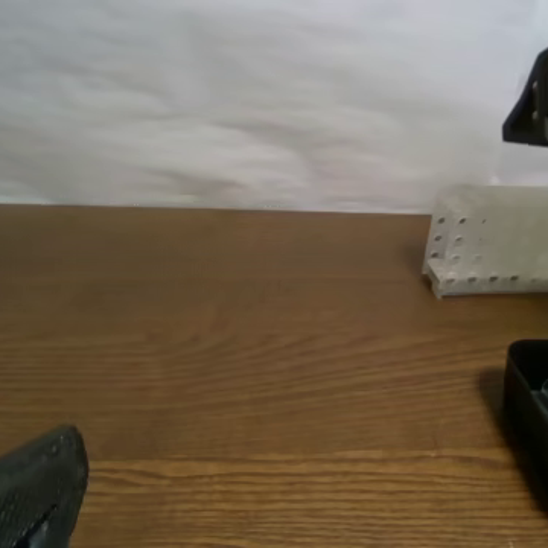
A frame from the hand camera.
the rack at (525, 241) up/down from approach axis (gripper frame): Down 103 mm.
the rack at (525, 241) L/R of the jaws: Right.
